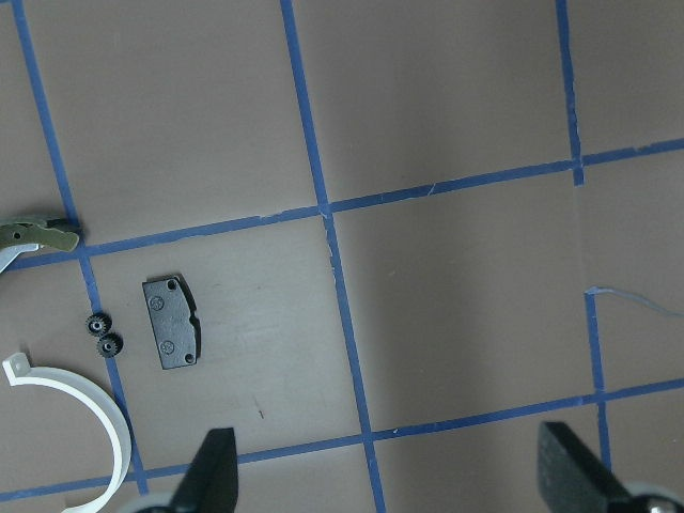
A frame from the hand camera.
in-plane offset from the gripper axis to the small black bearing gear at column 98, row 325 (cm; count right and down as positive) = (-25.8, 4.6)
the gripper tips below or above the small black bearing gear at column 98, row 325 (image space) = below
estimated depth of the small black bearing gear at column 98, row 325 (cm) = 49.0
